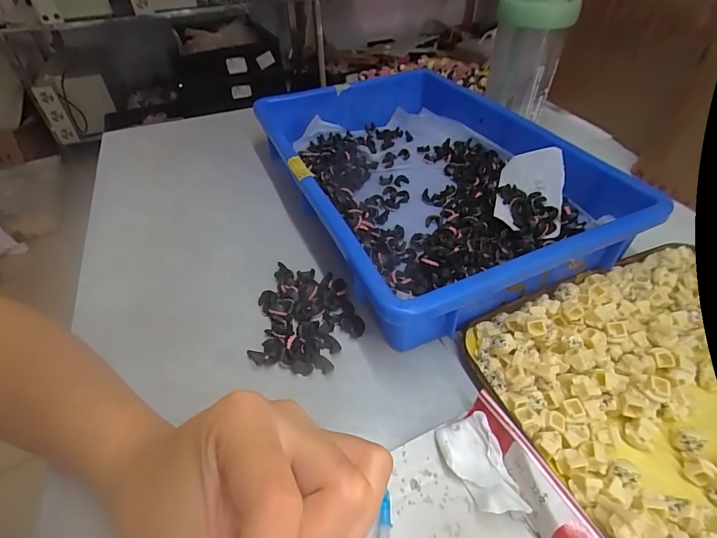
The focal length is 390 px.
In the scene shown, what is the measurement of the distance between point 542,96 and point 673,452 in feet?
1.266

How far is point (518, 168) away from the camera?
374mm

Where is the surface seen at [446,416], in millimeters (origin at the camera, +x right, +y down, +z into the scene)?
(56, 93, 245)

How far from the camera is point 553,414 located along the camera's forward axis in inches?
9.02

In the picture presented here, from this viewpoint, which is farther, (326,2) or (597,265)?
(326,2)

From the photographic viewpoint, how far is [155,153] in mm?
505

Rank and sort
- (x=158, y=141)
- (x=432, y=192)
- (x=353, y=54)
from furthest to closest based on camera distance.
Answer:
(x=353, y=54)
(x=158, y=141)
(x=432, y=192)

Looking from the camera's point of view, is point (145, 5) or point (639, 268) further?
point (145, 5)

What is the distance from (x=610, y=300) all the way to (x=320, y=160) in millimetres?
319

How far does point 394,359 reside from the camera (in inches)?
10.90

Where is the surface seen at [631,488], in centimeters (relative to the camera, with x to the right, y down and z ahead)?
(14.4, 11.6, 20.4)

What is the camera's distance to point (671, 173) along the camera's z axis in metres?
0.390

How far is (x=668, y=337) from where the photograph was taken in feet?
0.833

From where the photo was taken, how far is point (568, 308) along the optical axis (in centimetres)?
26.8

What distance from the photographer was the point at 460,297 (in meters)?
0.235

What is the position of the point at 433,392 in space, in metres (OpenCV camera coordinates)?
(0.050, 0.083, 0.258)

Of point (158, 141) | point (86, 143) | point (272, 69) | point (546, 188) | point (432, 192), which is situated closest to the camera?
point (546, 188)

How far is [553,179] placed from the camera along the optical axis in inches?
13.64

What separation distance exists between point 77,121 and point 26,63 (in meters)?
0.291

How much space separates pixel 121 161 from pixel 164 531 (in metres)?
0.493

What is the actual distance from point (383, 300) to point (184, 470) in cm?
13.5

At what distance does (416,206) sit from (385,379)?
0.199m

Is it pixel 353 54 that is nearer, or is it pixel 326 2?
pixel 326 2
